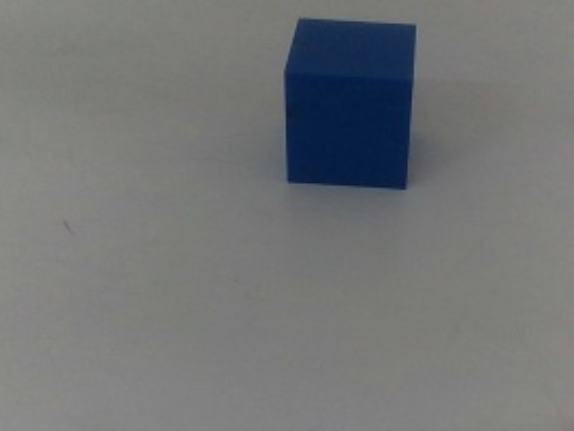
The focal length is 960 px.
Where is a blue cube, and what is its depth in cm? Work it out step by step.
Position in the image: (351, 62)
Edge pixels: (343, 183), (352, 21)
Span in pixels = √((352 - 343)² + (183 - 21)²) = 162 px
Real span ≈ 7.2 cm
Distance from the camera = focal length · real span / span in pixels = 960 · 7.2 / 162 = 42.7 cm
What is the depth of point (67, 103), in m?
0.468
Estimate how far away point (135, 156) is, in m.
0.433
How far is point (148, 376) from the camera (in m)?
0.324
